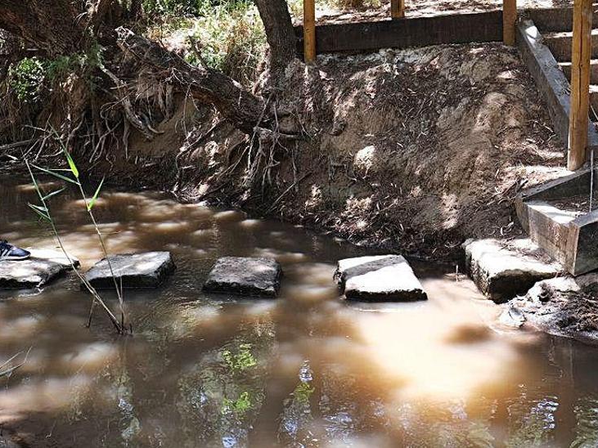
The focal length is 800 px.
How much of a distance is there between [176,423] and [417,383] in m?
1.03

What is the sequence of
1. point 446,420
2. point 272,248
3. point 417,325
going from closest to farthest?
point 446,420, point 417,325, point 272,248

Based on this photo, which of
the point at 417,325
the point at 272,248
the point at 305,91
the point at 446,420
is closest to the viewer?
the point at 446,420

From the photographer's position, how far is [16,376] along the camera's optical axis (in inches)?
132

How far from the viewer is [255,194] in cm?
658

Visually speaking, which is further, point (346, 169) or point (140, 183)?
point (140, 183)

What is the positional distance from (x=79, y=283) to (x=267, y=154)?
2.36 meters

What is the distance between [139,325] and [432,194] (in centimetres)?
242

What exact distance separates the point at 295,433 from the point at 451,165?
310 cm

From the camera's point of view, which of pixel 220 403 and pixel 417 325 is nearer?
pixel 220 403

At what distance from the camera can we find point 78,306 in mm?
4252

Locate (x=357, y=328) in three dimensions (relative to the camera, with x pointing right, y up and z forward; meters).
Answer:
(0.28, -0.52, 4.00)

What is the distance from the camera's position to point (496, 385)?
337cm

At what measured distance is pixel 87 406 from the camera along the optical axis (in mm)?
3115

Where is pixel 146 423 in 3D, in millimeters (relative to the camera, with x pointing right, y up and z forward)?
(-577, -754, 2998)

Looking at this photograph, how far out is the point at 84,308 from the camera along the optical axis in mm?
4216

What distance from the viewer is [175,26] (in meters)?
8.32

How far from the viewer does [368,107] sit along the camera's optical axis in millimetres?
6298

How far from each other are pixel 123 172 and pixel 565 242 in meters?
4.84

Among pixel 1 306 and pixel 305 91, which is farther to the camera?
pixel 305 91

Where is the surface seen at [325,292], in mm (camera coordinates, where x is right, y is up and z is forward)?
(146, -386, 4554)

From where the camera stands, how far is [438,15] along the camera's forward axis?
6.51 m

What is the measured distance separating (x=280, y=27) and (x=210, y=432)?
4.52 m
